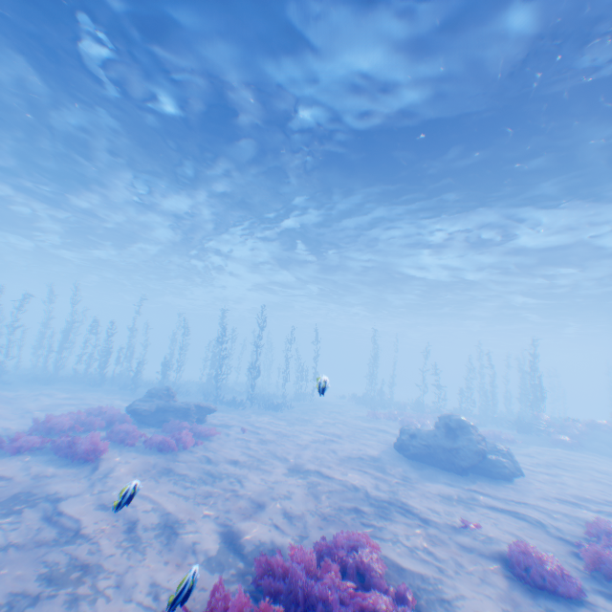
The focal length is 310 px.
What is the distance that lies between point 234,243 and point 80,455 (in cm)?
1830

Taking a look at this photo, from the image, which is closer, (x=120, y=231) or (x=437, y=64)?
(x=437, y=64)

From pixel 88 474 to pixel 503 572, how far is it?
35.0 feet

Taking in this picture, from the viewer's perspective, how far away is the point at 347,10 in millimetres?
7789

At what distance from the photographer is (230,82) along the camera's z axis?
10250 mm

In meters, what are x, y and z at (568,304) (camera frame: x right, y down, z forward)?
(27.20, -0.15, 31.70)

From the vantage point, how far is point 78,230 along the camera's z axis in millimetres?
26172

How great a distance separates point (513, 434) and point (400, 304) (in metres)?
20.2

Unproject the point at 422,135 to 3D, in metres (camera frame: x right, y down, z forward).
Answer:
(4.39, -6.45, 11.57)

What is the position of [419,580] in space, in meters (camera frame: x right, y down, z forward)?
(2.16, 5.24, 5.83)

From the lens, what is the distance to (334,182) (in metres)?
15.1

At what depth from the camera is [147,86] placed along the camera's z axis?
35.3ft

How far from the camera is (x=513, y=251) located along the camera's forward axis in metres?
20.8

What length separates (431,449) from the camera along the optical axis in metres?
13.8

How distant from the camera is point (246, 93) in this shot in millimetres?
10594

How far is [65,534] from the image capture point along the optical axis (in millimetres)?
6035

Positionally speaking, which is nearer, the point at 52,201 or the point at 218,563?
the point at 218,563

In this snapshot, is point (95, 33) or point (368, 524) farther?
point (95, 33)

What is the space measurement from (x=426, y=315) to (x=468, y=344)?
3938cm

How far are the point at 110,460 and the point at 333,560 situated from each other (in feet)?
27.7

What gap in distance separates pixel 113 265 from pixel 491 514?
4131cm

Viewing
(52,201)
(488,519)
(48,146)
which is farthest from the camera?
(52,201)

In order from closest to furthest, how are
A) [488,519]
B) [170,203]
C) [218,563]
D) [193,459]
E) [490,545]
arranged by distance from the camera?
1. [218,563]
2. [490,545]
3. [488,519]
4. [193,459]
5. [170,203]
